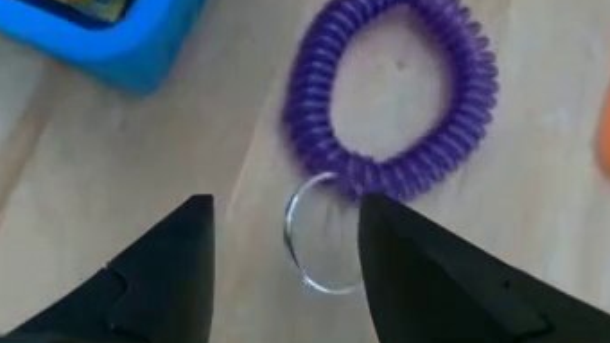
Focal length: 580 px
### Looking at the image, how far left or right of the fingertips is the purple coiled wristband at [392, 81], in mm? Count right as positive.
27

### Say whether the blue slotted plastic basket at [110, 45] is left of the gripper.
Yep.

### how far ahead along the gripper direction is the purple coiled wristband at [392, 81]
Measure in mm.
33

